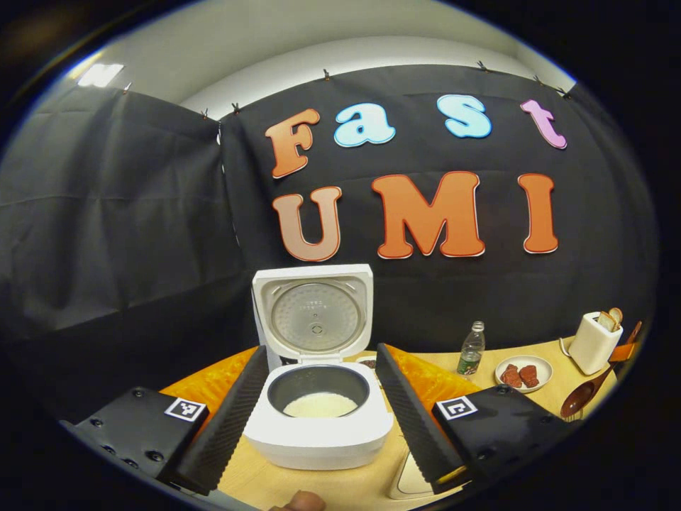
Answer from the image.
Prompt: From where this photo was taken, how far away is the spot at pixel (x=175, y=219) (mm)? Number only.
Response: 690

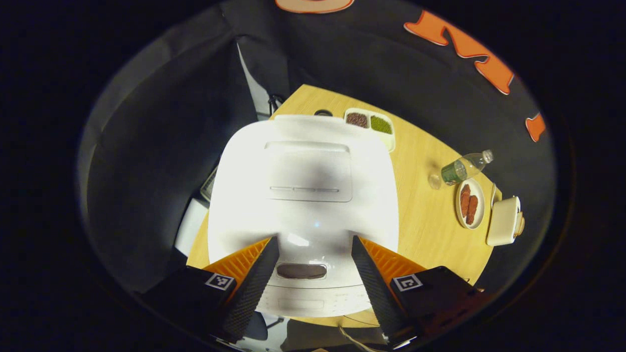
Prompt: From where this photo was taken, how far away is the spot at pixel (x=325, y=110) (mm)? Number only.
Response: 456

